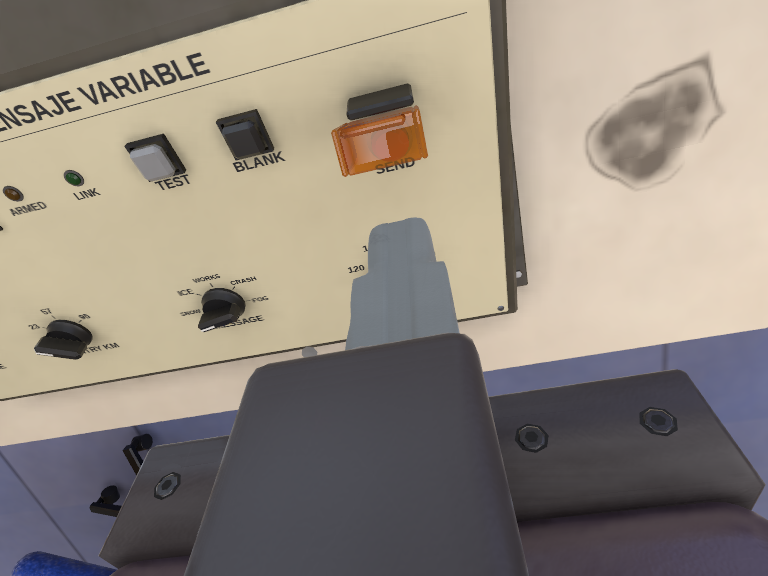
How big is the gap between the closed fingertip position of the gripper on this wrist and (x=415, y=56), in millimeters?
156

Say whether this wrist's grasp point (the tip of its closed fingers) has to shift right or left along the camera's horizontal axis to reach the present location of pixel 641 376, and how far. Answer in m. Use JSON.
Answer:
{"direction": "right", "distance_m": 0.033}

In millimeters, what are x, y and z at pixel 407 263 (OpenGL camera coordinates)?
(7, 7, -126)

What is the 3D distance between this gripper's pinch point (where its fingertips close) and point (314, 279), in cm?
22.8

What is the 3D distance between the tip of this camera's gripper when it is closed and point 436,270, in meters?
0.04

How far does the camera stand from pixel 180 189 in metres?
0.31

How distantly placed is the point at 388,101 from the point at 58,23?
0.19 meters

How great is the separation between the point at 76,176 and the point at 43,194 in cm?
3.5

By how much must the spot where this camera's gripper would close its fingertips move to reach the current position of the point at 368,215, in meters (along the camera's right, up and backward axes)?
(-0.019, 0.043, -0.173)

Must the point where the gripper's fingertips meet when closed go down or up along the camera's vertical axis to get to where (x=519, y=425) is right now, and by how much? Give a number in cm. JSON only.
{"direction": "down", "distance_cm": 3.4}

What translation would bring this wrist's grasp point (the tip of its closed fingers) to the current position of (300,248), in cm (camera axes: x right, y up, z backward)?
(-7.5, 1.9, -19.4)

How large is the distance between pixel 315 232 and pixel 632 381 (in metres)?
0.29

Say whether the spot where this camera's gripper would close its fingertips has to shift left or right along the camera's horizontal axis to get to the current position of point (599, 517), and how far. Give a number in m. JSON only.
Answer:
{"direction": "right", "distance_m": 0.020}

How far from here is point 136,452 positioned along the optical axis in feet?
4.95

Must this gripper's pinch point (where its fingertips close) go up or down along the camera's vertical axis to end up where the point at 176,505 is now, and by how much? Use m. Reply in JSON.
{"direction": "down", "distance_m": 0.048}

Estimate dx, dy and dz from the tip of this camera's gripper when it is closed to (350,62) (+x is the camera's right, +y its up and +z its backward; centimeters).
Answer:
(-2.7, 12.0, -9.7)

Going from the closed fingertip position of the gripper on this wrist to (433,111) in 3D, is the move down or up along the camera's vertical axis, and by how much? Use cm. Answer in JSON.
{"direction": "up", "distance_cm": 10.0}

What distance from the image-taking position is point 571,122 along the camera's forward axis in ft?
1.24

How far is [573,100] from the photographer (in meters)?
0.37

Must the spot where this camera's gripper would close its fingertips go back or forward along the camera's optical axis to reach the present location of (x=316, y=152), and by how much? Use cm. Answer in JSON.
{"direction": "forward", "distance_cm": 13.6}
